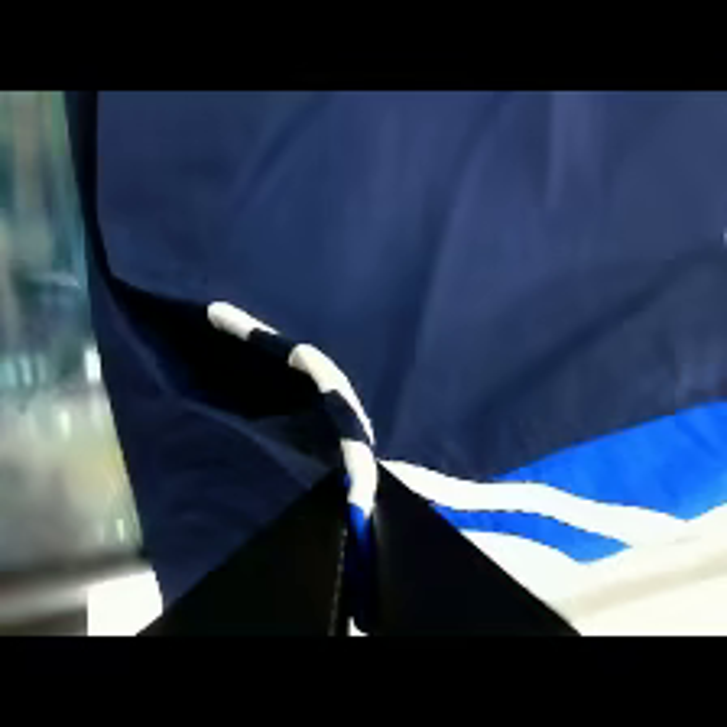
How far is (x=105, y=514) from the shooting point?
253 mm

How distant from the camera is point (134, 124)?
225 millimetres

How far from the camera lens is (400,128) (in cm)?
25.8

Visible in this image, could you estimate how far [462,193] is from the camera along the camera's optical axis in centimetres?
27.2

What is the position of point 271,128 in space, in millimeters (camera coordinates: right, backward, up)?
(-21, -241, 77)

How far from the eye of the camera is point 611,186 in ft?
0.981

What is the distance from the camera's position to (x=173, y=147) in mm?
231

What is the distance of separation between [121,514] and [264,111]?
13.6 centimetres

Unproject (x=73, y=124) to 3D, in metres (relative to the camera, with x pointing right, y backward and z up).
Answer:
(-0.075, -0.220, 0.071)

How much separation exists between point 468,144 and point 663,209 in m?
0.096

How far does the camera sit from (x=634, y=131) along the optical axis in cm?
29.8

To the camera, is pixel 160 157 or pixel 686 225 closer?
pixel 160 157

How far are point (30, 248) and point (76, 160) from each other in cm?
2.8

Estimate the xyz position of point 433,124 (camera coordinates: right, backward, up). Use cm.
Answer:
(3.2, -26.3, 8.5)

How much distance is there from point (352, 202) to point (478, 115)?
0.184 ft

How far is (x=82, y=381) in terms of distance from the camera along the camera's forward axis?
0.784ft

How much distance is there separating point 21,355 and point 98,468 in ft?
0.143

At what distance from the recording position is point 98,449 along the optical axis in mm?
247

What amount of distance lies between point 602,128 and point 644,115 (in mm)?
21
